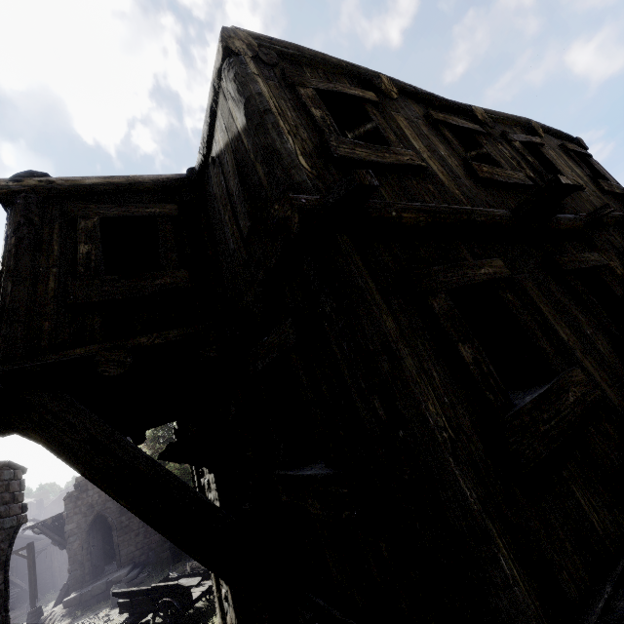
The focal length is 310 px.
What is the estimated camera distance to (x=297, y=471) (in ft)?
9.06

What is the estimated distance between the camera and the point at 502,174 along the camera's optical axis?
173 inches

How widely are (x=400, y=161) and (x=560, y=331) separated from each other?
229 centimetres

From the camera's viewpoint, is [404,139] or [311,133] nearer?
[311,133]

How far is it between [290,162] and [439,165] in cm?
230

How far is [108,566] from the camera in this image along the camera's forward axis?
80.1 ft

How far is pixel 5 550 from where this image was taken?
1120cm

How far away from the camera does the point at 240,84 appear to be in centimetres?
307

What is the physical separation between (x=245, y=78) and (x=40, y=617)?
100 feet

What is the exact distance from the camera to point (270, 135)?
268 cm

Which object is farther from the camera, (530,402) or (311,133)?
(311,133)

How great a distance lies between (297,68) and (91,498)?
1183 inches

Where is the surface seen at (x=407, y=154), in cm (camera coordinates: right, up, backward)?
(106, 176, -349)

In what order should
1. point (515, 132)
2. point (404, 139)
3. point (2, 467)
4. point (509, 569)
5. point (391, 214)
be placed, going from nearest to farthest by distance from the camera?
1. point (509, 569)
2. point (391, 214)
3. point (404, 139)
4. point (515, 132)
5. point (2, 467)

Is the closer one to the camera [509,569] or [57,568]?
[509,569]

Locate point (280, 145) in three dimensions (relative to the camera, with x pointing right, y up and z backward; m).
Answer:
(-0.27, 1.39, -2.62)

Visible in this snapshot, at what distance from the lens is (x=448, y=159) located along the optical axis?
410 centimetres

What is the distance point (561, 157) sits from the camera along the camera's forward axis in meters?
6.50

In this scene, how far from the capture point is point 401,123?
4.12 m

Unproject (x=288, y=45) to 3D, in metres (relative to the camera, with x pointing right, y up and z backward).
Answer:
(-0.28, 3.18, -3.72)

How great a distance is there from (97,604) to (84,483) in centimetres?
794

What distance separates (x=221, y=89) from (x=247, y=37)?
581mm

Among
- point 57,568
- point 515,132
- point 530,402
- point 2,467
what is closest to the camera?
point 530,402
